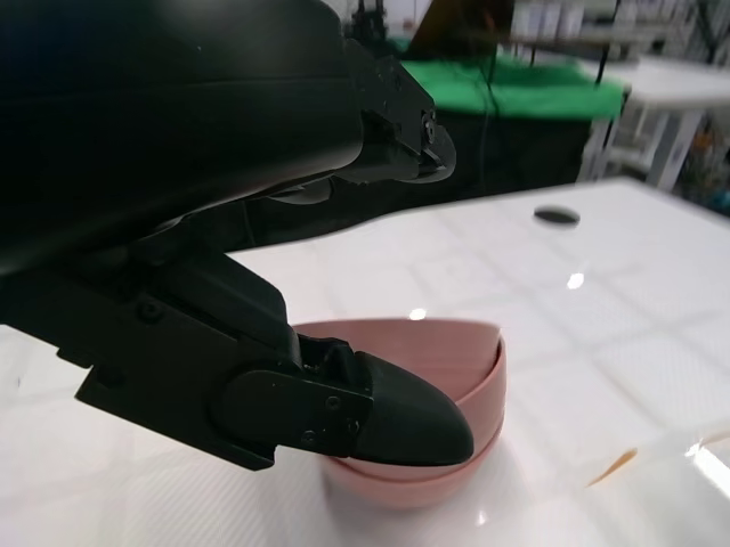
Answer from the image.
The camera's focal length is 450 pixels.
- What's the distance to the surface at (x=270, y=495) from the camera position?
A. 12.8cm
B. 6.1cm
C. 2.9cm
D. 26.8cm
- D
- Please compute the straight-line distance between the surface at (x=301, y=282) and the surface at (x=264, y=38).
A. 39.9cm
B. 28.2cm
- A
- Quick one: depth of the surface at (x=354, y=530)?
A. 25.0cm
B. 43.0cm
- A
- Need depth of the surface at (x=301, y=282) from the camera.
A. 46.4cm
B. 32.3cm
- A
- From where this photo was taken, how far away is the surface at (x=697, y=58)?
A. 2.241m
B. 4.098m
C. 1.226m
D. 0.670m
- A
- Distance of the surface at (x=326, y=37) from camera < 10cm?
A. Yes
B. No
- A
